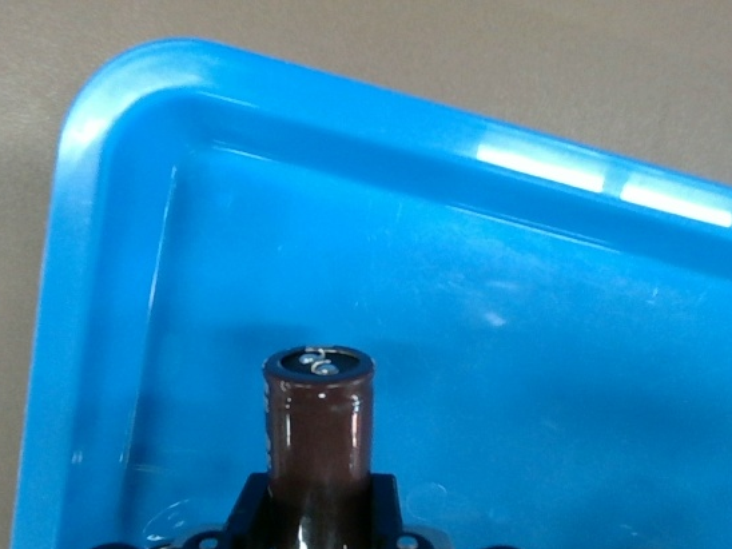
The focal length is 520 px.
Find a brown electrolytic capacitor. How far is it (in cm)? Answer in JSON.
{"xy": [317, 386], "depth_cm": 12.4}
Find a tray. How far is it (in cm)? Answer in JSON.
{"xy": [557, 301], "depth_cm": 18.1}
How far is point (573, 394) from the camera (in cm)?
19.0
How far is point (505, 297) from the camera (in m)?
0.181
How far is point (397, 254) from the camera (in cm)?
17.6
